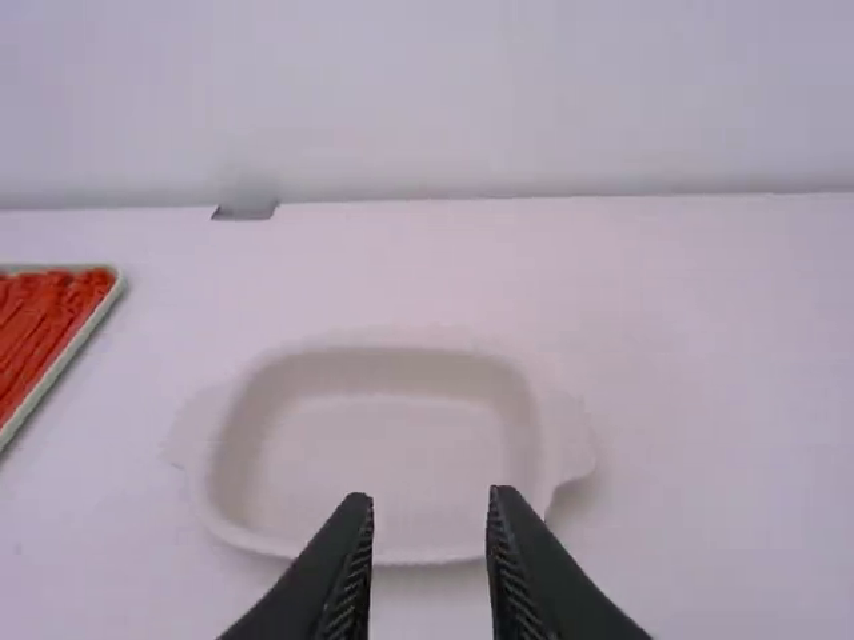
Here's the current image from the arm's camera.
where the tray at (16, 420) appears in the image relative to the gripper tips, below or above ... above
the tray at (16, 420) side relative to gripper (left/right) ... left
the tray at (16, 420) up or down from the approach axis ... down
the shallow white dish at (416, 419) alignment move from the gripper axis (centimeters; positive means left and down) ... (+0.9, +13.2)
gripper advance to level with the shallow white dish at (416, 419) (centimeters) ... 21.3
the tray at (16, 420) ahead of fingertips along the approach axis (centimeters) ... 21.7
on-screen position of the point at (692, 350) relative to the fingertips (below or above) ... above
